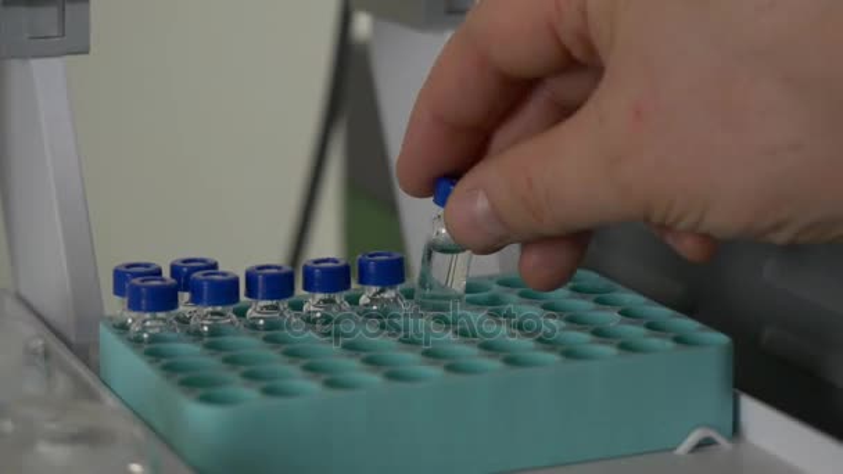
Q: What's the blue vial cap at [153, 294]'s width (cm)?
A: 1.1
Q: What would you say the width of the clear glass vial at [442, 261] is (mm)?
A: 12
